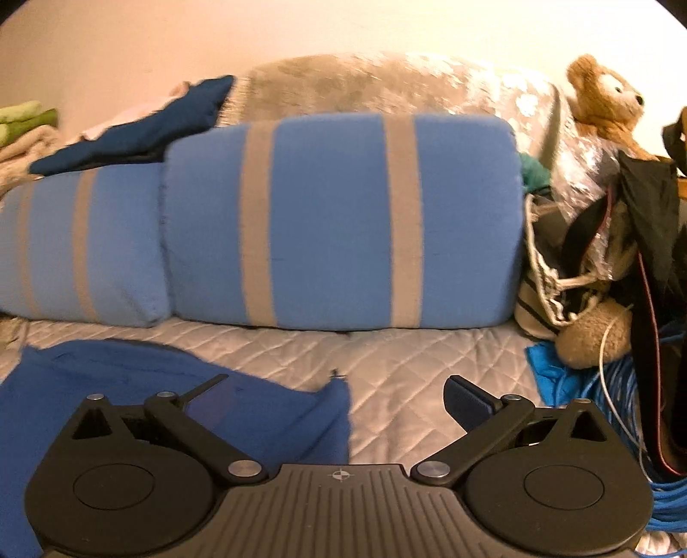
Using depth, how far is the point at x=290, y=286 from the point at x=454, y=139? A rough figure will do. The actual distance between the point at x=290, y=286 and the point at x=454, y=139 is close to 312 millimetres.
Range to the point at x=290, y=286? A rough figure will do. From where the picture was taken, the point at x=290, y=286 is about 450 millimetres away.
In this picture, how far from the camera is the point at x=335, y=88? A rough figure will do. As far as I can tell, the point at x=335, y=88 is 467 millimetres from the camera.
Which has the larger depth value, the point at x=586, y=369 or the point at x=536, y=238? Of the two, the point at x=586, y=369 and the point at x=536, y=238, the farther is the point at x=536, y=238.
Distance of the point at x=454, y=139 from the lens? A rough figure will do. As far as I can tell, the point at x=454, y=139 is 387 millimetres from the camera.
Guess how far the point at x=416, y=234 is from the lens. A rough figure will do. The z-distance from the camera to the point at x=416, y=234 is 413 millimetres.
What's the spatial distance between the point at x=536, y=238 and the point at x=335, y=88? A rough figure will do. Straight-line distance, the point at x=536, y=238 to the point at x=335, y=88: 406 millimetres.
